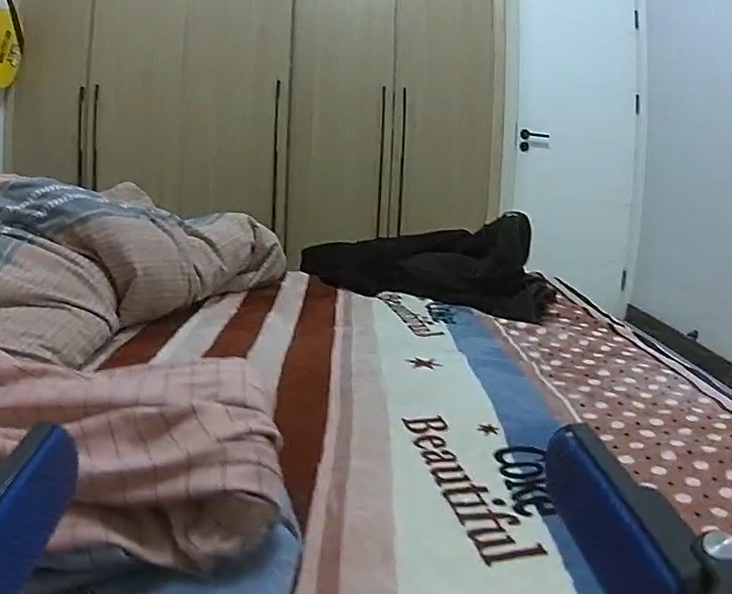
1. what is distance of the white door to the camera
2.74m
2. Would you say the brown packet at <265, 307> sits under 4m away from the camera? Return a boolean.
Not found
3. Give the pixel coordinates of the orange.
Not in frame
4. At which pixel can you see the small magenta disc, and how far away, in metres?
Not in the image
